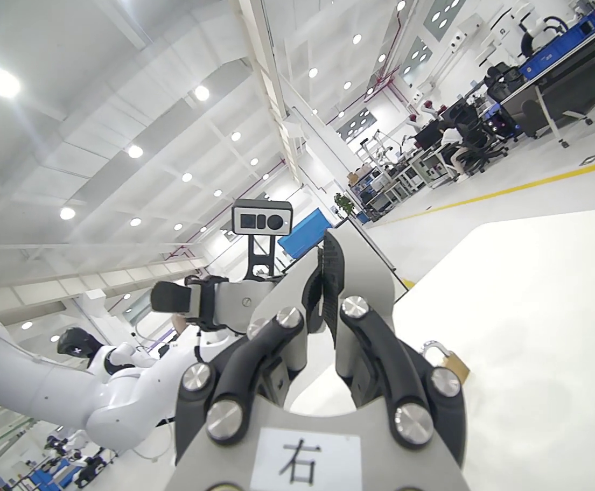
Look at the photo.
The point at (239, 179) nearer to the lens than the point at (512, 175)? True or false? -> False.
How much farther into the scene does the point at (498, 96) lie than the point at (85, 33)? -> 1.00 metres.
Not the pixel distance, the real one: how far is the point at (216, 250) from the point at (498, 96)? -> 5.90 metres.
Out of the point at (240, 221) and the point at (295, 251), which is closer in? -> The point at (240, 221).
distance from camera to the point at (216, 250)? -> 6.19 metres.
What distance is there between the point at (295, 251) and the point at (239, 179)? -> 4.39 metres.
